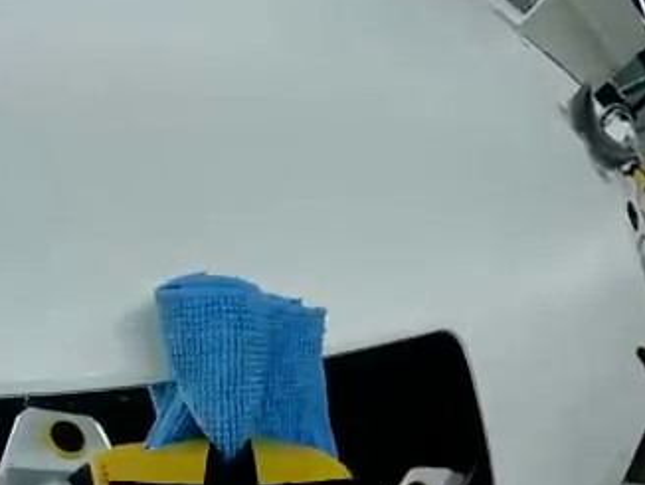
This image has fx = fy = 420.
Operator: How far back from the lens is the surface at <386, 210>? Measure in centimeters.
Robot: 23.9 centimeters
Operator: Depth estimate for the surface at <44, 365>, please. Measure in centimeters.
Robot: 11.0 centimeters
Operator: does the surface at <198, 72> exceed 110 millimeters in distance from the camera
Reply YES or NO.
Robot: YES
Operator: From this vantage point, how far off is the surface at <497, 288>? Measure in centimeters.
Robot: 27.1 centimeters
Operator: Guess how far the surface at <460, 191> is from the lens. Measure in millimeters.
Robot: 297 millimeters
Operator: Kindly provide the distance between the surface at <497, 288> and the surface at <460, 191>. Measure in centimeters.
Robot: 7.4 centimeters
